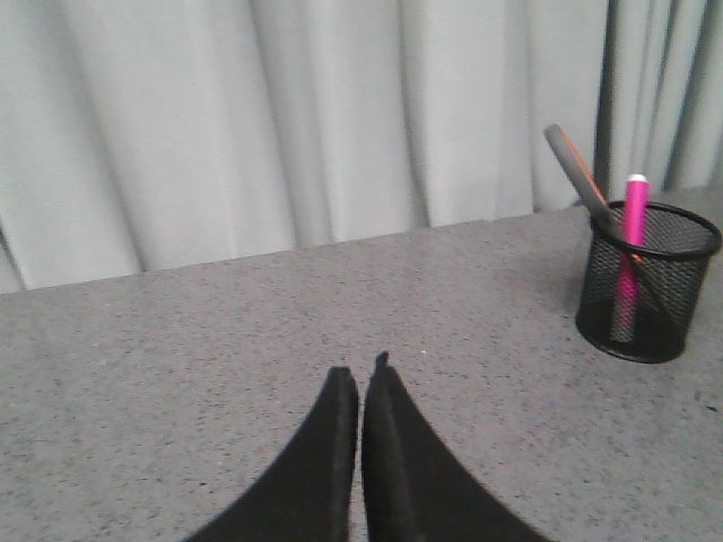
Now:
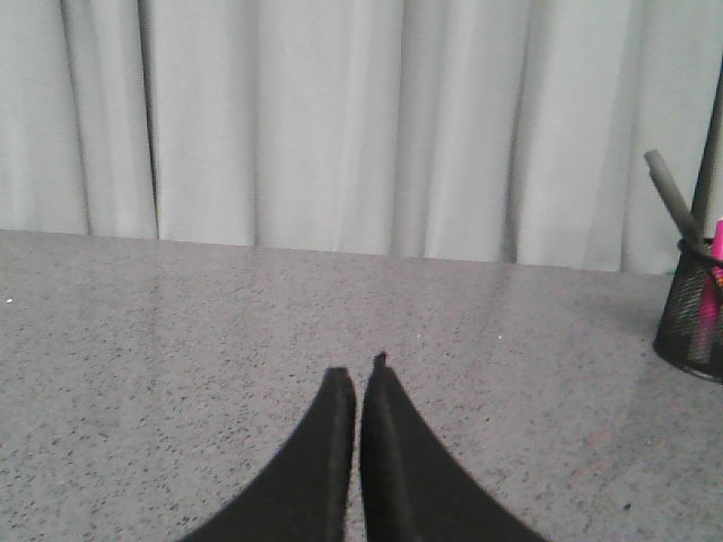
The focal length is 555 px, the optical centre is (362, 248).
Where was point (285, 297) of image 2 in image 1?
[181, 348]
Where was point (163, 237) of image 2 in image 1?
[28, 285]
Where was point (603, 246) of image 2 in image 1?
[515, 191]
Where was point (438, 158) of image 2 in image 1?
[327, 136]
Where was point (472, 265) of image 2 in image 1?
[385, 242]
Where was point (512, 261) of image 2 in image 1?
[426, 224]
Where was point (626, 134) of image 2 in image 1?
[524, 73]
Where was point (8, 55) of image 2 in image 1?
out of view
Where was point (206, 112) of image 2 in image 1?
[32, 135]
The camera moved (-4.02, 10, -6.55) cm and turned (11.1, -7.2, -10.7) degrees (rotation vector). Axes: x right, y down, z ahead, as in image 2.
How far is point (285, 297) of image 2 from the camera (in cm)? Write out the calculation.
In image 1: (181, 348)
Lens distortion: small
Corrected for the turn = (181, 348) rotated by (-11.1, 7.2, 10.7) degrees = (223, 428)
Parallax in y = 428 - 297 = 131 px
Pixels from centre = 428 - 248 = 180 px
Depth = (focal length · move down - pixels from centre · move ahead) / parallax = (555 · 10 - 180 · (-6.55)) / 131 = (5550 - (-1179)) / 131 = 6729 / 131 = 51.4 cm
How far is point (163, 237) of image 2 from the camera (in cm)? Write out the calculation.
In image 1: (28, 285)
Lens distortion: small
Corrected for the turn = (28, 285) rotated by (-11.1, 7.2, 10.7) degrees = (100, 335)
Parallax in y = 335 - 237 = 98 px
Pixels from centre = 335 - 248 = 87 px
Depth = (focal length · move down - pixels from centre · move ahead) / parallax = (555 · 10 - 87 · (-6.55)) / 98 = (5550 - (-569.85)) / 98 = 6119.85 / 98 = 62.4 cm
